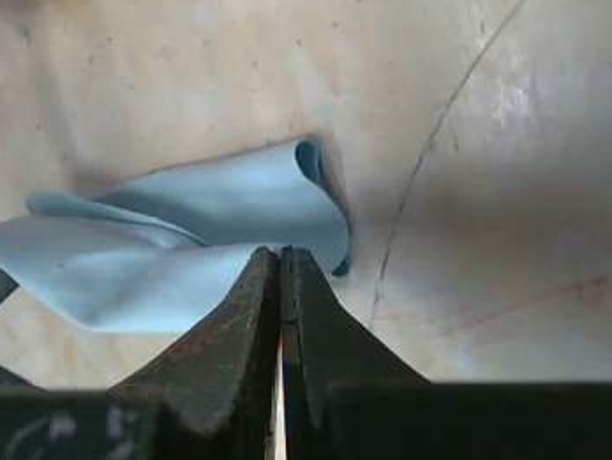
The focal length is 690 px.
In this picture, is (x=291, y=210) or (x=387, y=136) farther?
(x=291, y=210)

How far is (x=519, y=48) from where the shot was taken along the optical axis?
4.38 inches

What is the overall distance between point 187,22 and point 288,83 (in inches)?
1.49

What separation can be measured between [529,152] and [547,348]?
37 mm

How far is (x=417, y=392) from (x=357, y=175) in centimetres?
11.4

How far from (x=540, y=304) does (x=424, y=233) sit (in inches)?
1.03

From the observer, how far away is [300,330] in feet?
0.320

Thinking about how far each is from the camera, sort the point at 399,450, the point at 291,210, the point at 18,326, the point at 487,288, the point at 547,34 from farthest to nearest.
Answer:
the point at 18,326 → the point at 291,210 → the point at 487,288 → the point at 547,34 → the point at 399,450

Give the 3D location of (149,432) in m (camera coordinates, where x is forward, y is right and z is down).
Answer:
(0.034, -0.007, 0.010)

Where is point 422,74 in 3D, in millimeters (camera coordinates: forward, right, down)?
(127, 22, -29)

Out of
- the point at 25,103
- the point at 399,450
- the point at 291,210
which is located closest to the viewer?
the point at 399,450

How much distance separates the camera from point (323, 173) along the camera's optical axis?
155 mm

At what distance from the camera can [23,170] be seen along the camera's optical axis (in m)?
0.282

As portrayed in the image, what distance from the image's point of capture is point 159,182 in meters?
0.198

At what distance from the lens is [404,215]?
14.2 centimetres

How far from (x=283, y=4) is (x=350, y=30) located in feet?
0.064

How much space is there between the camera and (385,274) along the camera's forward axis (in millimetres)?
151

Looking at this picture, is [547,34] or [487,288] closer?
[547,34]

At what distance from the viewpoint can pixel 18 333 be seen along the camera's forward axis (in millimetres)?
358

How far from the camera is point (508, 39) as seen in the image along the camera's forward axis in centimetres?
11.2

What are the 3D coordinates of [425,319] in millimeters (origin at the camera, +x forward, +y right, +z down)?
(147, 25, 19)

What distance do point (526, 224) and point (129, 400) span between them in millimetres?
100

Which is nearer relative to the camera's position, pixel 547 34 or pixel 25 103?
pixel 547 34
